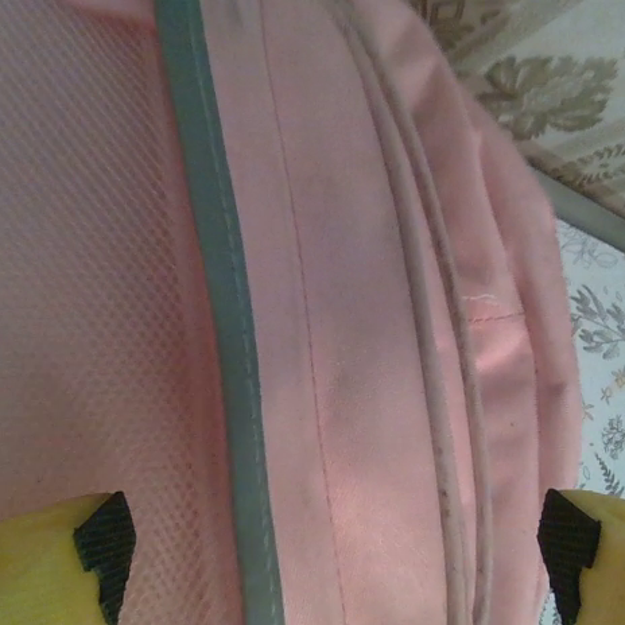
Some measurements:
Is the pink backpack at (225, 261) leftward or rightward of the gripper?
left

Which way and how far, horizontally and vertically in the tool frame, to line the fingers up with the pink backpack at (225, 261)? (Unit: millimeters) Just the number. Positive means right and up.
-22, 37

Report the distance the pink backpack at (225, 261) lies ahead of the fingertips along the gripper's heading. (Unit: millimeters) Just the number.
30

